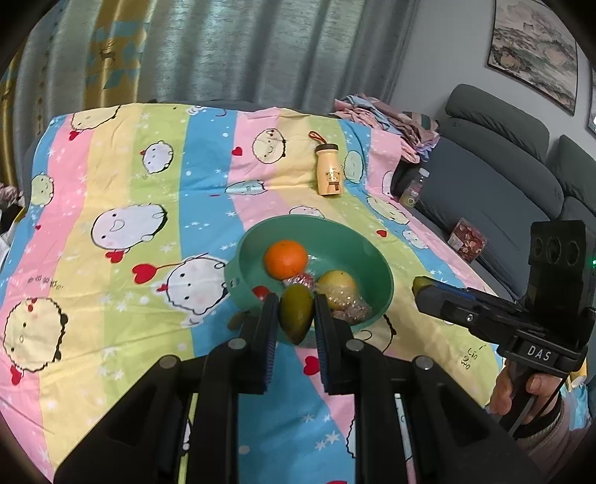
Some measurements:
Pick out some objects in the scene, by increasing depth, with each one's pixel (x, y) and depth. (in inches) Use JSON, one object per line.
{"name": "red fruit", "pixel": [260, 292], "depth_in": 11.4}
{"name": "clear plastic wrapped snack", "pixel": [306, 279], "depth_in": 12.6}
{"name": "orange fruit", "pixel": [284, 259], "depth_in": 12.7}
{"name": "green plastic bowl", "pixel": [329, 245], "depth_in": 14.8}
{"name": "yellow bottle", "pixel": [329, 174], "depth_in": 22.6}
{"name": "red snack package", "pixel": [467, 241], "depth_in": 23.1}
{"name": "pile of clothes", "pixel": [419, 133], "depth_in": 27.2}
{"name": "clear plastic bottle", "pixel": [410, 196], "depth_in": 30.1}

